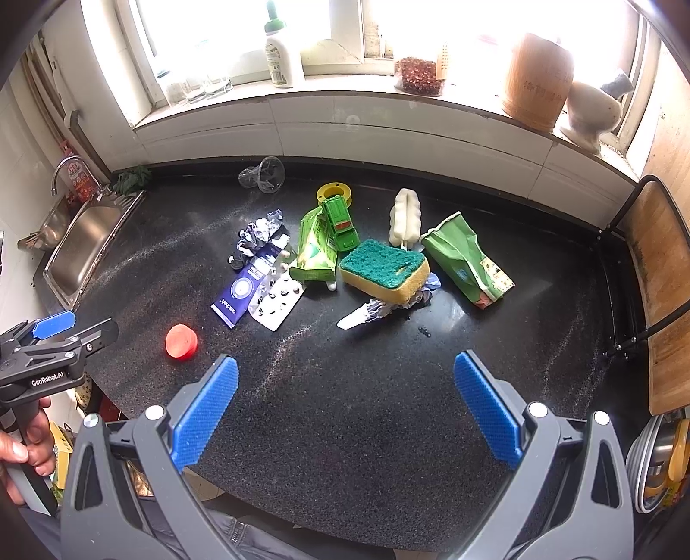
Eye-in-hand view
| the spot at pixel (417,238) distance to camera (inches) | 13.4 |
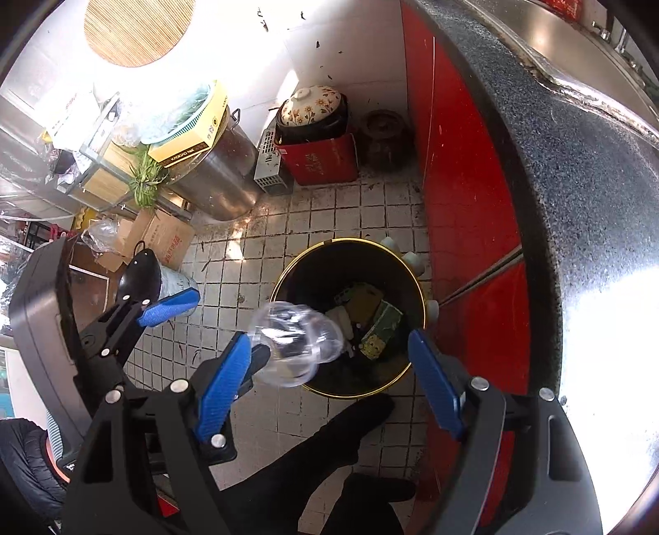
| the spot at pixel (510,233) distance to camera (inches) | 7.4 |
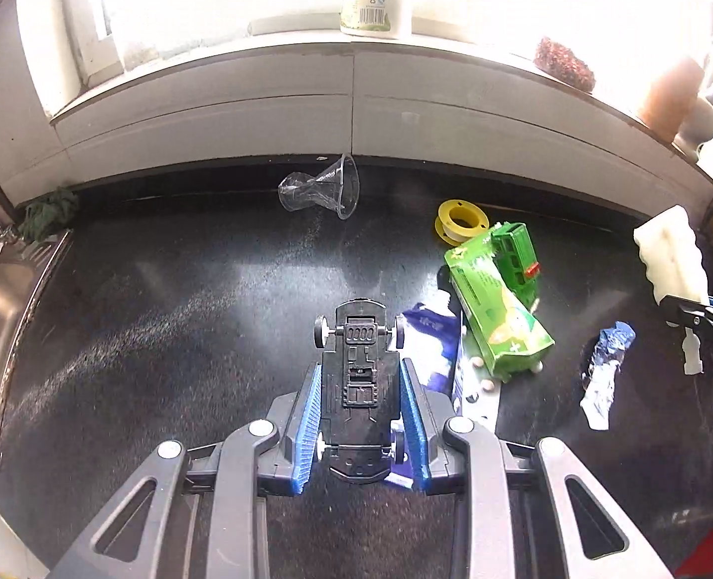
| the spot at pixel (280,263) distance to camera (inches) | 11.3 |
